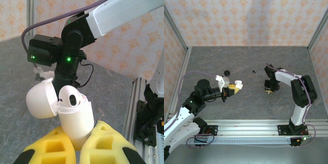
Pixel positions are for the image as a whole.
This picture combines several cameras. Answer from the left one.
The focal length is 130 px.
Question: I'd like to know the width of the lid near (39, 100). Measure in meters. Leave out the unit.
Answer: 0.017

